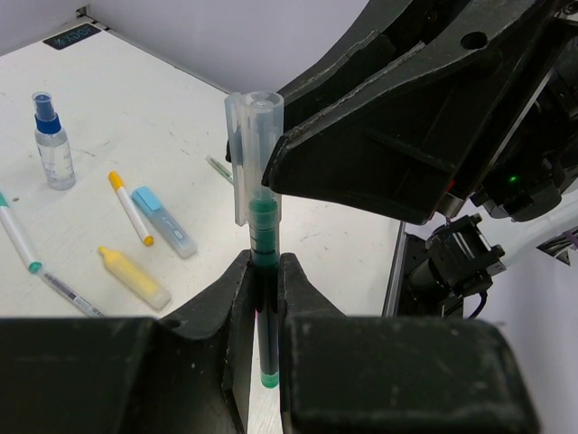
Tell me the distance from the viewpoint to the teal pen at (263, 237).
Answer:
4.7 in
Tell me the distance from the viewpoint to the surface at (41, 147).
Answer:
15.6 in
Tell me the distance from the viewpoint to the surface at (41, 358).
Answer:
1.3 in
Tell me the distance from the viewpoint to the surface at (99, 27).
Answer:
27.0 in
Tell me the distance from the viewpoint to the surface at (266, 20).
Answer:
24.3 in
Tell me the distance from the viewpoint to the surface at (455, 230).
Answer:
17.0 in
